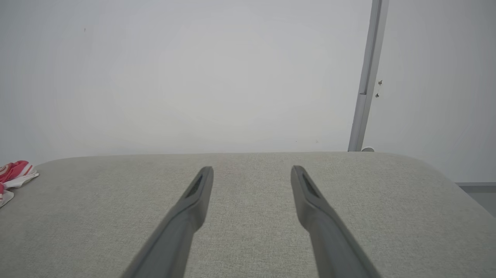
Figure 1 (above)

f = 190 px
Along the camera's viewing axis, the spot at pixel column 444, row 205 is two hundred eighty-five millimetres out.
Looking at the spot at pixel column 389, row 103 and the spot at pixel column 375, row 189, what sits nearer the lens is the spot at pixel column 375, row 189.
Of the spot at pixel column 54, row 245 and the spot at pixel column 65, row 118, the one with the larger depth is the spot at pixel column 65, row 118.
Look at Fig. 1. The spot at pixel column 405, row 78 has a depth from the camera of five hundred eighty-one millimetres.
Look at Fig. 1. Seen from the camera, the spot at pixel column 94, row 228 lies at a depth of two hundred eighty-eight millimetres.
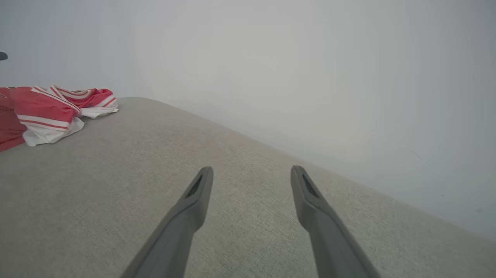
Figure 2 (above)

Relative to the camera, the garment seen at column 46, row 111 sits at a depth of three hundred thirteen millimetres.
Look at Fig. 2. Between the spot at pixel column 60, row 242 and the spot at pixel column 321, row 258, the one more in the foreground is the spot at pixel column 321, row 258.
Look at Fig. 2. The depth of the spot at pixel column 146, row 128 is three hundred seventy-five millimetres.
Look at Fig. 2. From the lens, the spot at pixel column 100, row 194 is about two hundred thirty millimetres away.
